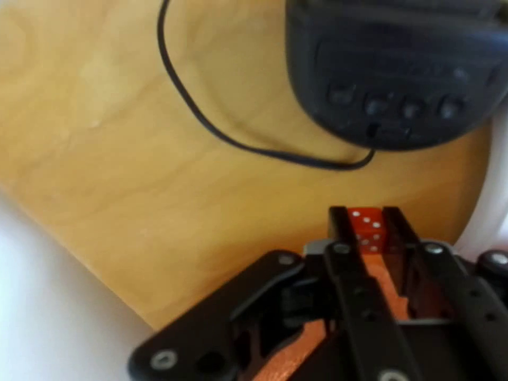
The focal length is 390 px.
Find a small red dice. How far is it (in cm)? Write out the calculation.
Pixel: (366, 221)
Opposite edges: (363, 207), (375, 254)
Size in the image = √((375 - 363)² + (254 - 207)²) = 49 px
True size ≈ 2.0 cm
Depth = focal length · true size / size in the image = 390 · 2.0 / 49 = 15.9 cm
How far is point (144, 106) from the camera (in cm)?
21.1
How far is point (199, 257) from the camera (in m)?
0.268
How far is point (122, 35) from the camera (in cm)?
19.2
